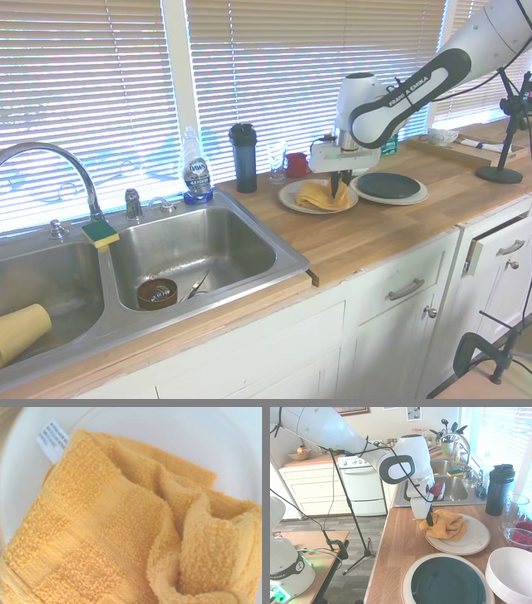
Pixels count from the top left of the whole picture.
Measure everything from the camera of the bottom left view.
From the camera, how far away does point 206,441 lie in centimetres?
20.9

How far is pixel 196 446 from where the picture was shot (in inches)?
8.19
